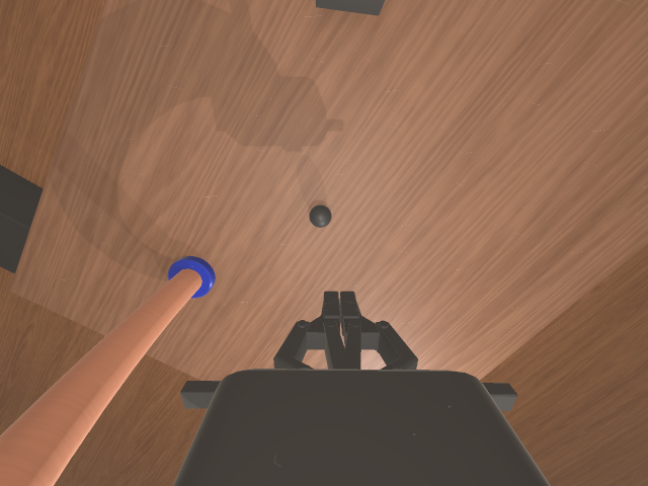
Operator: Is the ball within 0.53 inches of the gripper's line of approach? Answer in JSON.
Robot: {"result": false}
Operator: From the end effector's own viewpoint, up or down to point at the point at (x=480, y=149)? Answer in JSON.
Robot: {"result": "up"}
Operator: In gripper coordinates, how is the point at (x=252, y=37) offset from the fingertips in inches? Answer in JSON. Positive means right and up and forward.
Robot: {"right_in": -4.9, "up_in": 10.0, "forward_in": 13.2}
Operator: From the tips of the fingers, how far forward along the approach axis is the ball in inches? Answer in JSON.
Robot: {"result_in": 11.2}
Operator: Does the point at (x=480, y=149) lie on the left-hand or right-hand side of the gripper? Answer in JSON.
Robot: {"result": "right"}
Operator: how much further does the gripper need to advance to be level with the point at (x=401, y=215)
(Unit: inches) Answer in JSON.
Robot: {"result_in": 13.0}
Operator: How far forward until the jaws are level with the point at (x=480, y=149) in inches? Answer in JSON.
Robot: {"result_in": 13.2}
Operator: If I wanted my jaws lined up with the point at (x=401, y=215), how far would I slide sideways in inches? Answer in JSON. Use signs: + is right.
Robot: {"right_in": 5.6}
